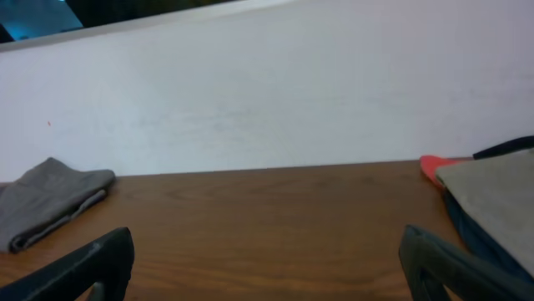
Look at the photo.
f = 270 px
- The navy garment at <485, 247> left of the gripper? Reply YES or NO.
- NO.
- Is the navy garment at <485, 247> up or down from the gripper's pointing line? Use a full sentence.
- For pointing at the navy garment at <485, 247>, the required vertical shift in the end effector's frame is down.
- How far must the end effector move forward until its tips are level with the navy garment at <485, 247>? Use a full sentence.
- The remaining forward travel before the fingers are even with the navy garment at <485, 247> is 182 millimeters.
